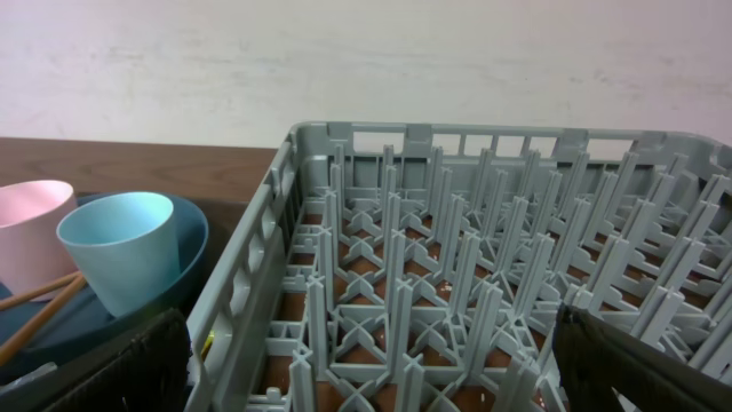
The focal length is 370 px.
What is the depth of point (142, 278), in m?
0.27
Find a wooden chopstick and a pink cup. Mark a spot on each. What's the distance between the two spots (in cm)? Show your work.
Wooden chopstick: at (18, 339), depth ≈ 23.1 cm
Pink cup: at (37, 201), depth ≈ 30.9 cm
Gap in the image plane ≈ 10.5 cm
Depth gap = 30.9 - 23.1 = 7.8 cm
Straight-line distance = √(gap in the image plane² + depth gap²) = √(10.5² + 7.8²) = 13.1 cm
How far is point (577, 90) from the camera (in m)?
0.53
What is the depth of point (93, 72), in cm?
57.0
